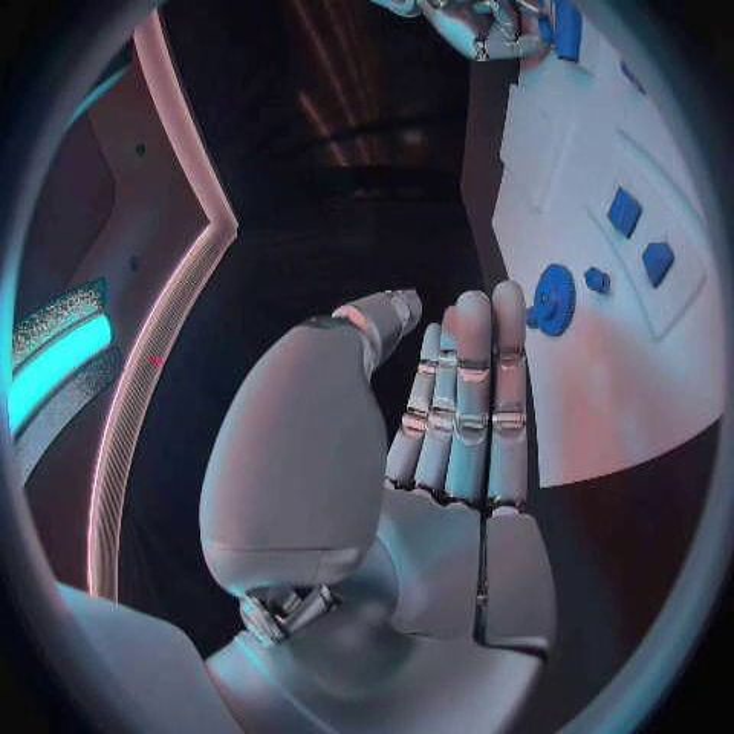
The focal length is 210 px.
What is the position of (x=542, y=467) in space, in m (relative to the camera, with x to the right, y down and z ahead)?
(0.189, 0.089, 0.172)

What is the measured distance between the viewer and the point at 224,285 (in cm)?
103.9

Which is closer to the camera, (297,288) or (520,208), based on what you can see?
(520,208)

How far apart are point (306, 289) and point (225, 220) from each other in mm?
975

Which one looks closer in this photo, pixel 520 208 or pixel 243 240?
pixel 520 208

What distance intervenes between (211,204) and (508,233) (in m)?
1.738

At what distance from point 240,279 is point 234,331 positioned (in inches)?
12.26

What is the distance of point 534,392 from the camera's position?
205 mm

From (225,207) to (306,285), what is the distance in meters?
1.022

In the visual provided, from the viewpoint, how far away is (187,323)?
0.985m

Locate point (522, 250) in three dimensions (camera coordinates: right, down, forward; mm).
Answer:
(203, -125, 218)

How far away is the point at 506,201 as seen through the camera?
241mm

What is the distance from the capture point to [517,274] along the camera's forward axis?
9.43 inches

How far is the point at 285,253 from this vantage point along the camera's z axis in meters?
1.039

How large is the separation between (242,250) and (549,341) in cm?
153.7

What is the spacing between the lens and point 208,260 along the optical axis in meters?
1.080

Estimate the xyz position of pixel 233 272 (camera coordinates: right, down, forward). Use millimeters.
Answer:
(-839, -459, 1067)

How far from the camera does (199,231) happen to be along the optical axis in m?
1.017

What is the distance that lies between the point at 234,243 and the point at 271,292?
67.2cm

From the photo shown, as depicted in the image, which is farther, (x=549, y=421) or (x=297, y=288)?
(x=297, y=288)

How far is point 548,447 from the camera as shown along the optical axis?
0.166 meters
